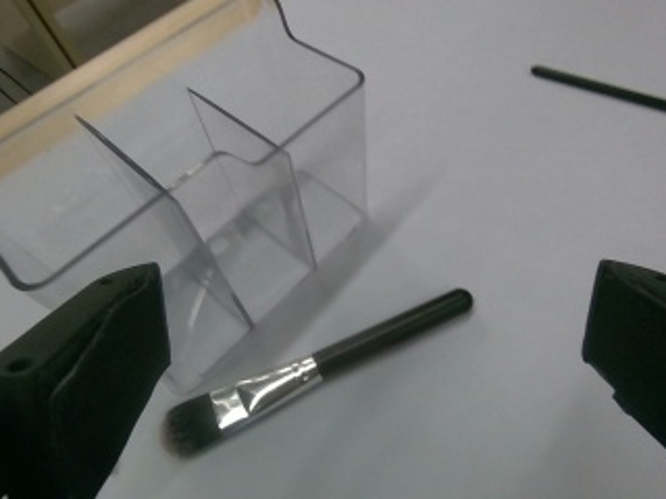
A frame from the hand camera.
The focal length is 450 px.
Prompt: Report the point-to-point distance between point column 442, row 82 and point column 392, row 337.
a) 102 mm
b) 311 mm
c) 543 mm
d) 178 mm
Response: d) 178 mm

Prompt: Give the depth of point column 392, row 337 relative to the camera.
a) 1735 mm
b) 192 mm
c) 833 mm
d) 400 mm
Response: b) 192 mm

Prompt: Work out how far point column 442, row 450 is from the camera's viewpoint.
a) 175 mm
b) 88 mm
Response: a) 175 mm

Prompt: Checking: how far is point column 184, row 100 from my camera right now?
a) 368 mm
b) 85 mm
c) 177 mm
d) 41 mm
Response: c) 177 mm

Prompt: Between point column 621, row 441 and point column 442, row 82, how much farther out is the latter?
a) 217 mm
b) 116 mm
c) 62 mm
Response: b) 116 mm

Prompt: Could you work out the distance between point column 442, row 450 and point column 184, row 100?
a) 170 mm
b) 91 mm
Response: a) 170 mm

